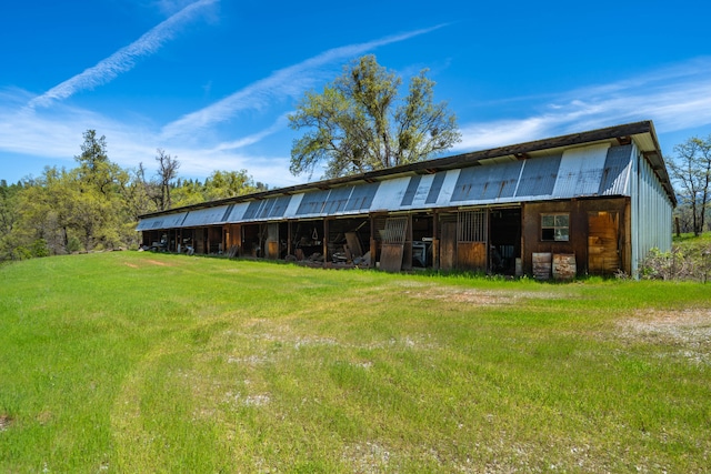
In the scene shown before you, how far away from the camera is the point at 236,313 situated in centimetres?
804

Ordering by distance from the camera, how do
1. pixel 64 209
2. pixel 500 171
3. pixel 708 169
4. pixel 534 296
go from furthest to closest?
pixel 64 209
pixel 708 169
pixel 500 171
pixel 534 296

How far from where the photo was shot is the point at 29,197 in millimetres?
46219

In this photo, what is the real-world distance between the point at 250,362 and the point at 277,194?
2046cm

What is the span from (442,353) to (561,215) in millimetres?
9465

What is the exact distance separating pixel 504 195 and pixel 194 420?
12.2 metres

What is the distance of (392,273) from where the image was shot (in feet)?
50.5

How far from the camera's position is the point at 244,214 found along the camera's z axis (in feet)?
88.0

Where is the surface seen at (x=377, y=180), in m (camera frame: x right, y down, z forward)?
(1.04, -2.73, 18.50)

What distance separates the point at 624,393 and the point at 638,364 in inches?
36.9

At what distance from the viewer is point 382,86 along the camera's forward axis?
125 ft

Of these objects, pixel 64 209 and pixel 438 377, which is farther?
pixel 64 209

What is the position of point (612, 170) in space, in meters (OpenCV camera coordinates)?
(7.56, -1.96, 11.30)

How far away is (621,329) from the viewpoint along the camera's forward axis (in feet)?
19.4

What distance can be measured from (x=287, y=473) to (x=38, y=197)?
57.4 m

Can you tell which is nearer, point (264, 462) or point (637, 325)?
point (264, 462)

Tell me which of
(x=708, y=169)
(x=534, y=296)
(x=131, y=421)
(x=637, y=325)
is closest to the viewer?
(x=131, y=421)

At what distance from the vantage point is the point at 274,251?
24797mm

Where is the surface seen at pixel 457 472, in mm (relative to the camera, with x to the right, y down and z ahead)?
(695, 1610, 2629)

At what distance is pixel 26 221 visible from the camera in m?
46.5

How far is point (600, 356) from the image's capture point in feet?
15.4

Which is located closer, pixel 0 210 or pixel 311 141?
pixel 311 141

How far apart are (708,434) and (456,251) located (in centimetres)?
1210
